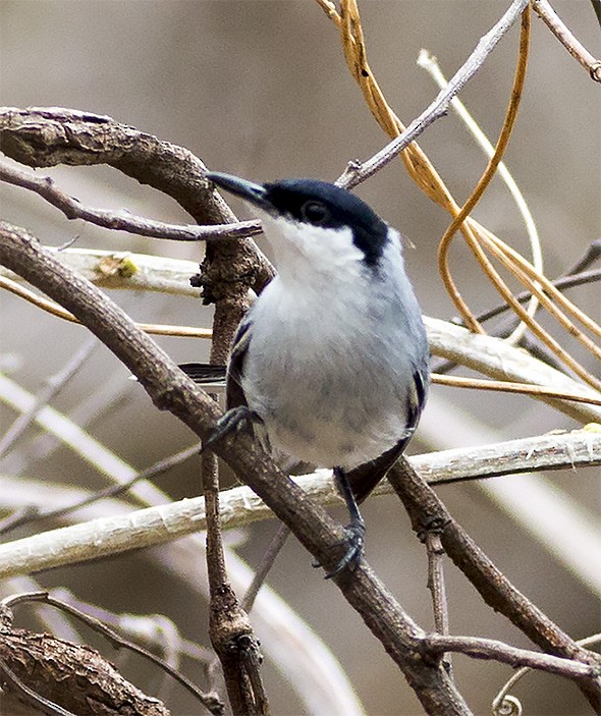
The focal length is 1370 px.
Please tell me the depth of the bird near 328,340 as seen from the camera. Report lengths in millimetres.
228mm

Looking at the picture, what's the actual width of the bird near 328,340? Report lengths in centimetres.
4.1cm

